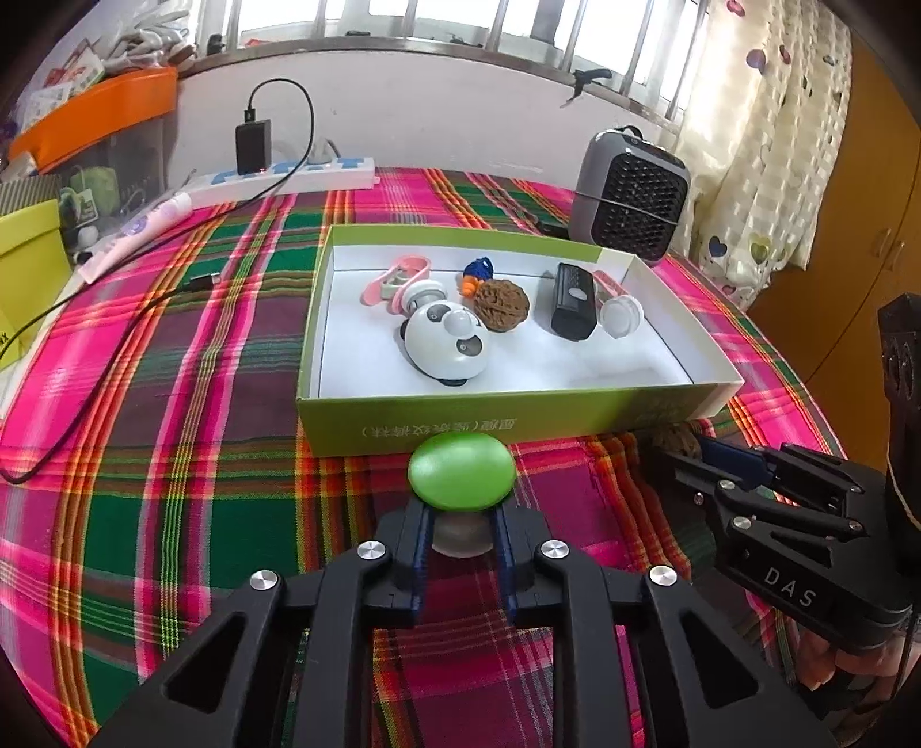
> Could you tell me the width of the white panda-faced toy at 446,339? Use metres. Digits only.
0.037
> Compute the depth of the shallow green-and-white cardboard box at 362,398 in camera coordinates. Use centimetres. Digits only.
11.1
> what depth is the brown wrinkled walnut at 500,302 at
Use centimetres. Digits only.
18.9
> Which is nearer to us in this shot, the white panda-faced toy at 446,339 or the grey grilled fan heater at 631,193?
white panda-faced toy
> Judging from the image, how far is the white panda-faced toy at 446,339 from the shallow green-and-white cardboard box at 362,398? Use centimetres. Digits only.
6.5
